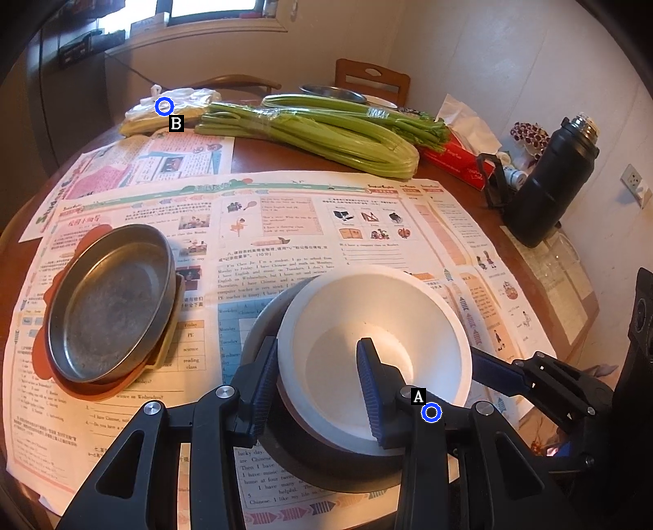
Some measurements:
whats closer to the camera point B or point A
point A
